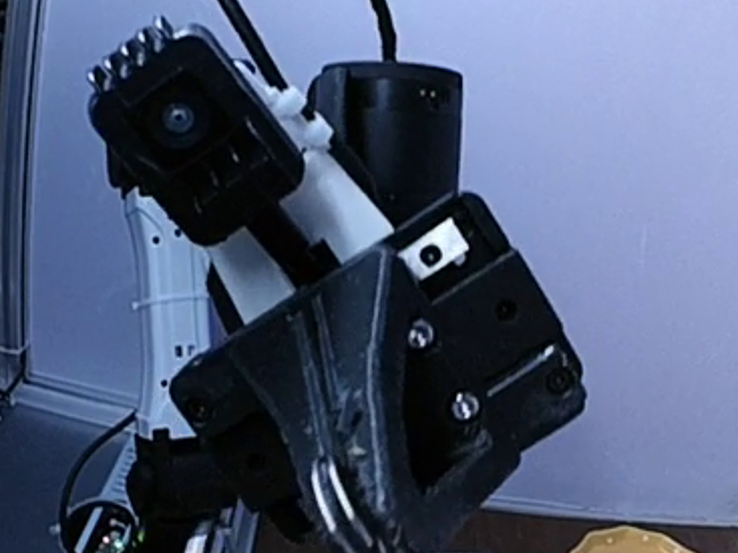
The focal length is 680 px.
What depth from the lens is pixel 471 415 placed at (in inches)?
6.24

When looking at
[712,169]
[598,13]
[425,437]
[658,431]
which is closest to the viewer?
[425,437]

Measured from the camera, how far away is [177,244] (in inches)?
19.39

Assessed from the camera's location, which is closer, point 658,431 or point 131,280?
point 131,280

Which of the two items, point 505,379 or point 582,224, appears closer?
point 505,379

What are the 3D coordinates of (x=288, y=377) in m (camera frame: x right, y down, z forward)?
(-0.017, 0.021, 0.142)

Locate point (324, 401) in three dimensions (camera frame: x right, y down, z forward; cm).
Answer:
(-0.8, 2.4, 12.8)

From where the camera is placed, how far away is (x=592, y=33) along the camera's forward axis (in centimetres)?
60.9

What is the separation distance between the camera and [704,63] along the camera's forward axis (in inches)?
24.43

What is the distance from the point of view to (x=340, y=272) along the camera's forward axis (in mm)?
162

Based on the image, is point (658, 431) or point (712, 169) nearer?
point (712, 169)

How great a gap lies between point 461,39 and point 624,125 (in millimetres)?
188

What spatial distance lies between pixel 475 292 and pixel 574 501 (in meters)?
0.74

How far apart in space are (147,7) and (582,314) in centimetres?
54.9

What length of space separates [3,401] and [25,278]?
0.471 feet

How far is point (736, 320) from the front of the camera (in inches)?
28.84

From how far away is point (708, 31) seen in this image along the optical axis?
60.7 centimetres

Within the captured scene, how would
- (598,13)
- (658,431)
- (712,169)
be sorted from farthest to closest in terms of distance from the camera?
(658,431), (712,169), (598,13)

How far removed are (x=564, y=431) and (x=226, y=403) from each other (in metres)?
0.68

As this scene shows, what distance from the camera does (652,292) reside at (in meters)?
0.72

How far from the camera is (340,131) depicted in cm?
24.5

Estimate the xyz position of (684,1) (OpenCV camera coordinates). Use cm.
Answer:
(32.0, -26.8, 59.6)

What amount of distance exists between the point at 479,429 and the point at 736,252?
67.1cm
